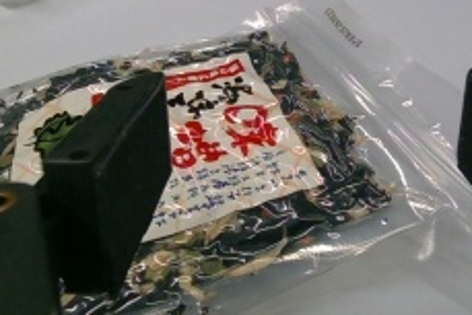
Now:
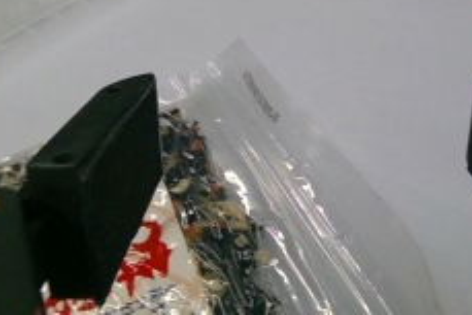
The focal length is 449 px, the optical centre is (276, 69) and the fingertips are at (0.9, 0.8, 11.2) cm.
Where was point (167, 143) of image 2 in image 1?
[261, 55]
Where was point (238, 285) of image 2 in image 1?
[339, 155]
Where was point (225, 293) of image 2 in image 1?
[328, 161]
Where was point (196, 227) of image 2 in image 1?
[297, 114]
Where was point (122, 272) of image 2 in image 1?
[235, 140]
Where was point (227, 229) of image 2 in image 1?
[325, 118]
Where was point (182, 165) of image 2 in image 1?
[278, 71]
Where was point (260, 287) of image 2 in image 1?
[359, 159]
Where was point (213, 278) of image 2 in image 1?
[316, 150]
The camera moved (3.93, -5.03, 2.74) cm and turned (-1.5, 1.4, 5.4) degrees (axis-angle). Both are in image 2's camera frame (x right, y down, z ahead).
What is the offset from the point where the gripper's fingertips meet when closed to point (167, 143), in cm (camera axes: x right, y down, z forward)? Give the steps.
Match in image 1: (261, 55)
Lens distortion: small
With the camera's turn undone = (261, 55) rotated by (1.5, -1.4, -5.4) degrees = (248, 45)
Parallax in y = 45 - 143 = -98 px
Pixels from centre = 45 - 69 = -24 px
Depth = (focal length * move down - pixels from centre * move ahead) / parallax = (449 * (-5.03) - (-24) * 2.74) / (-98) = (-2258.47 - (-65.76)) / (-98) = -2192.71 / (-98) = 22.4 cm
Right of the camera = (x - centre x) * depth / focal length = (167 - 276) * 22.4 / 449 = -5.4 cm
Down from the camera = (y - centre y) * depth / focal length = (143 - 69) * 22.4 / 449 = 3.7 cm
Offset = (right, down, depth) - fingertips = (-5.4, 3.7, 22.4) - (0.9, 0.8, 11.2) = (-6.3, 2.9, 11.2) cm
Between the fingers? no
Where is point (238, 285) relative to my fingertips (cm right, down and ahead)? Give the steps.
Match in image 1: (339, 155)
Lens distortion: small
With the camera's turn undone = (339, 155) rotated by (1.5, -1.4, -5.4) degrees = (335, 137)
Parallax in y = 137 - 285 = -148 px
Pixels from centre = 137 - 69 = 68 px
Depth = (focal length * move down - pixels from centre * move ahead) / parallax = (449 * (-5.03) - 68 * 2.74) / (-148) = (-2258.47 - 186.32) / (-148) = -2444.79 / (-148) = 16.5 cm
Right of the camera = (x - centre x) * depth / focal length = (238 - 276) * 16.5 / 449 = -1.4 cm
Down from the camera = (y - centre y) * depth / focal length = (285 - 69) * 16.5 / 449 = 7.9 cm
Offset = (right, down, depth) - fingertips = (-1.4, 7.9, 16.5) - (0.9, 0.8, 11.2) = (-2.3, 7.1, 5.3) cm
Between the fingers? no
